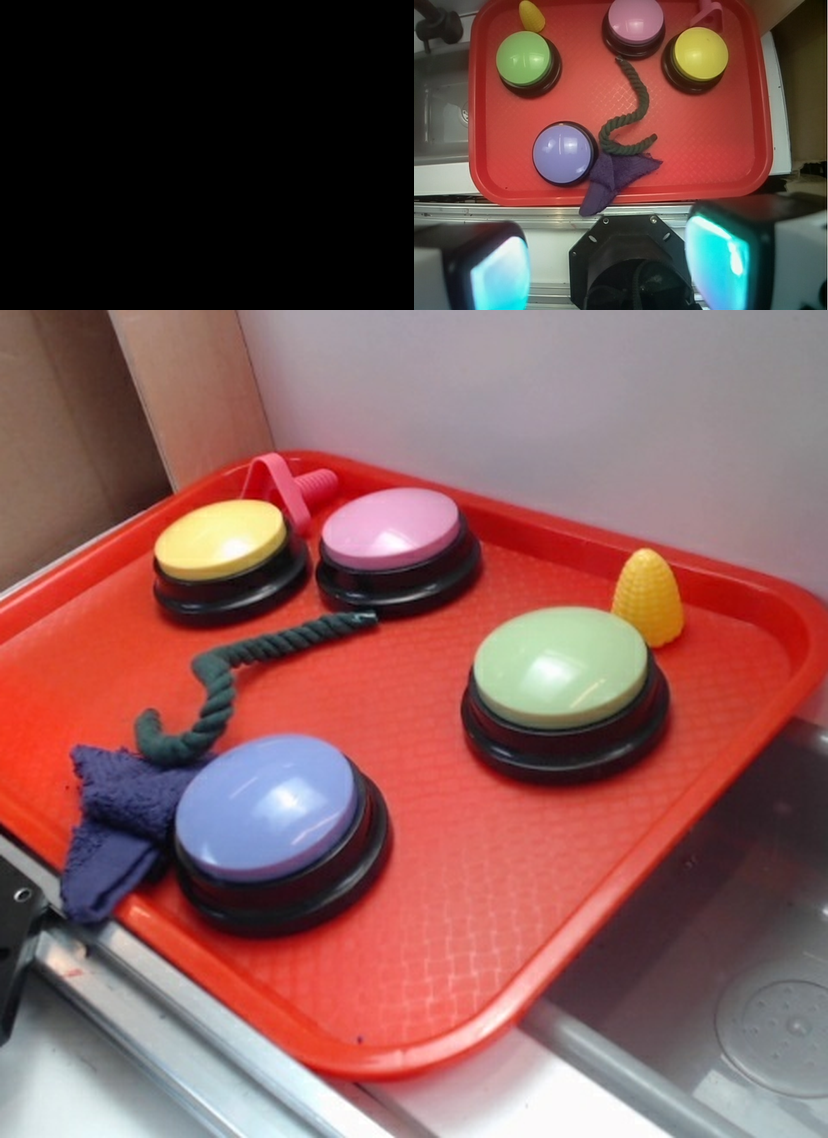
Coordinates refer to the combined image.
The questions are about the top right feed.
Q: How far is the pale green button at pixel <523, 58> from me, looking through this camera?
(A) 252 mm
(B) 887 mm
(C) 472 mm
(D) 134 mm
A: (A) 252 mm
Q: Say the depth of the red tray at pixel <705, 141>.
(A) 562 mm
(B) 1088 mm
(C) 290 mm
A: (C) 290 mm
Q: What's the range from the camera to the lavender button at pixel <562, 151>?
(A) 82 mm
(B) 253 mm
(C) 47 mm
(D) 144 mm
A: (B) 253 mm
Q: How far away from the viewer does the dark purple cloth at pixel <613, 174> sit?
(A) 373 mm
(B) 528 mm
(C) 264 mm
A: (C) 264 mm
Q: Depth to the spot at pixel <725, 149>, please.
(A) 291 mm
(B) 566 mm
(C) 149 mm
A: (A) 291 mm
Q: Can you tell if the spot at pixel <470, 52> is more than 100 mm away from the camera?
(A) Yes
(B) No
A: (A) Yes
